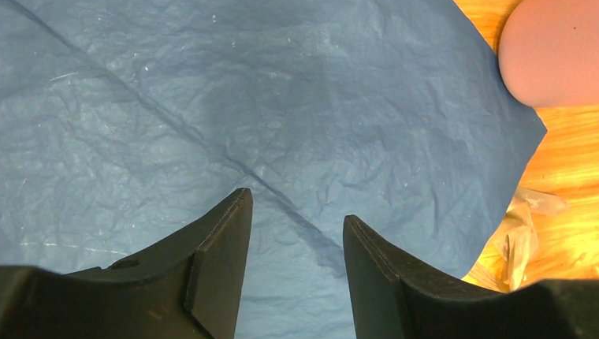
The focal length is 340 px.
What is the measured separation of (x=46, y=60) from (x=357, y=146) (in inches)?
10.46

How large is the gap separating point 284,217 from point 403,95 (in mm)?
168

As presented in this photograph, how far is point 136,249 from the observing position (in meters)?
0.293

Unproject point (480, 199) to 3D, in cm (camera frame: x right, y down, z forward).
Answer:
(19.9, 3.3, 37.4)

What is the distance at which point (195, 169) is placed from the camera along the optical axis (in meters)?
0.298

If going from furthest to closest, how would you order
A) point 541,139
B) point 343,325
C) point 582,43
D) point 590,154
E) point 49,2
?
point 590,154 > point 541,139 > point 343,325 > point 582,43 > point 49,2

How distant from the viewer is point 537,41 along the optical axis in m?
0.322

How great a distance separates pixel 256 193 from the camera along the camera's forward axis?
0.317 m

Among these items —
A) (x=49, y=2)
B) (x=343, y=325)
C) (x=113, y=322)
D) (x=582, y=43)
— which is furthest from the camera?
(x=343, y=325)

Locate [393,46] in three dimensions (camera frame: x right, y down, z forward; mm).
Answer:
(91, -119, 332)

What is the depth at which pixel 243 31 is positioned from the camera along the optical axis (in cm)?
29.1

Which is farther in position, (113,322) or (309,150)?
(309,150)

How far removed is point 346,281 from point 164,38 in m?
0.288

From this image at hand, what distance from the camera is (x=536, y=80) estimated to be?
33.8 centimetres

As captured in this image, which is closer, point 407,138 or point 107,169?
point 107,169

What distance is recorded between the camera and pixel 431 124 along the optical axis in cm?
34.8

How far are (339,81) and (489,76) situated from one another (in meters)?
0.171

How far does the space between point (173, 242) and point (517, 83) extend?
0.386 meters

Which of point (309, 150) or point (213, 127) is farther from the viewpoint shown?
point (309, 150)

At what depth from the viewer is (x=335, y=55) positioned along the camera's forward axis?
31.7cm

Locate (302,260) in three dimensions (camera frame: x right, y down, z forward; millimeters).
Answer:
(3, 91, 339)

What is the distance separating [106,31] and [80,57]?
2.8 centimetres

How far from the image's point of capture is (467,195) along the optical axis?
0.368 m
